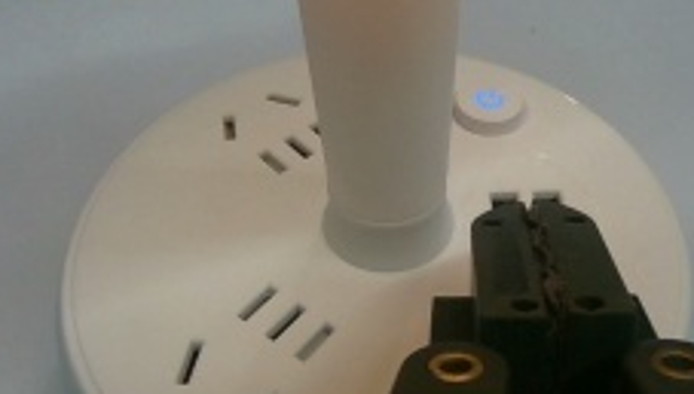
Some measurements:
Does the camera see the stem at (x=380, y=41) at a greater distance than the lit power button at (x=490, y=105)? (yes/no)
No
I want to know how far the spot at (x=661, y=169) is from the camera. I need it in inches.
~6.7 in
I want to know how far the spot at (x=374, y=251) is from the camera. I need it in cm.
~11.6 cm
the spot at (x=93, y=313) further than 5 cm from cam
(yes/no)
Yes
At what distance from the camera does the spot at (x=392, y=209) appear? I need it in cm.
~10.9 cm
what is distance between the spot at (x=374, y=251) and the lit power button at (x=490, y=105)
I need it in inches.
~1.9 in
